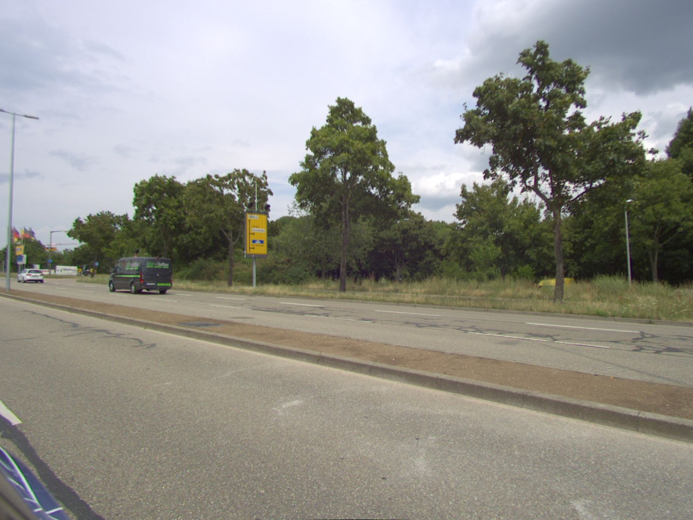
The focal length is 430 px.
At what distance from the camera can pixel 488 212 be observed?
36.4 meters

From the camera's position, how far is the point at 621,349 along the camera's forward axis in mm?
8398

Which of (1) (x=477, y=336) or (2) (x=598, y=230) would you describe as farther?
(2) (x=598, y=230)

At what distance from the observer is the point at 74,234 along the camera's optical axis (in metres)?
58.2

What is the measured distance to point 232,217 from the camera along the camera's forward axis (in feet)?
104

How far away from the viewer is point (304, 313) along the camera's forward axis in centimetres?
1711

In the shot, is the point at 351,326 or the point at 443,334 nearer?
the point at 443,334

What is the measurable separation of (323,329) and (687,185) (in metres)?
30.1

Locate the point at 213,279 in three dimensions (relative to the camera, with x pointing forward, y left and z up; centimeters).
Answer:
(4662, 1414, -205)

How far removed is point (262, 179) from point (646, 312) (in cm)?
2630

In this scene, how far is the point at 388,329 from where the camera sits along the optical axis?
11.8 m

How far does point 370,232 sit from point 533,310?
101ft

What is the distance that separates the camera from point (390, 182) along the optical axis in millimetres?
24318

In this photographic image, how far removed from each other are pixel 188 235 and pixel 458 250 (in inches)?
1022

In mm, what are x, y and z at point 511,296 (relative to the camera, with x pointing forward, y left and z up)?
(23478, -9076, -1955)

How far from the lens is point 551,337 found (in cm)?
1038

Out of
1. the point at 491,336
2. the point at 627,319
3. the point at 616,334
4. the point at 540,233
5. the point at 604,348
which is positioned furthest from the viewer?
the point at 540,233

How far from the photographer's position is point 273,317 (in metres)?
15.1

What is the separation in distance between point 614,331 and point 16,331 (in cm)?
1616

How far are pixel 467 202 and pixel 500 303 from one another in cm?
2318

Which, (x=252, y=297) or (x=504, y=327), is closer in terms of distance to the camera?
(x=504, y=327)

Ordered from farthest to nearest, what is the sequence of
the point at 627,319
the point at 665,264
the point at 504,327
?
the point at 665,264, the point at 627,319, the point at 504,327

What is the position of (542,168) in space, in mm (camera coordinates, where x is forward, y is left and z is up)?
(15606, -7180, 3255)
